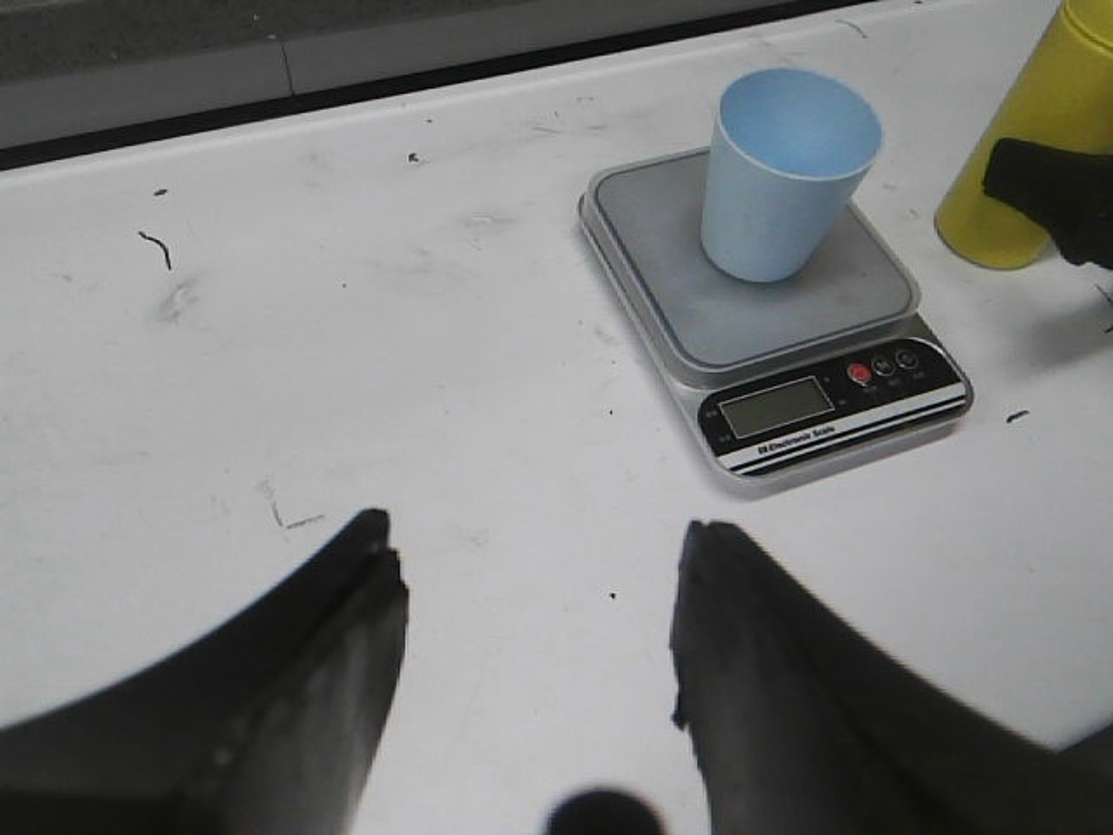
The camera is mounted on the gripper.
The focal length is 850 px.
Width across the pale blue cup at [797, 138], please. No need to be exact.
7 centimetres.
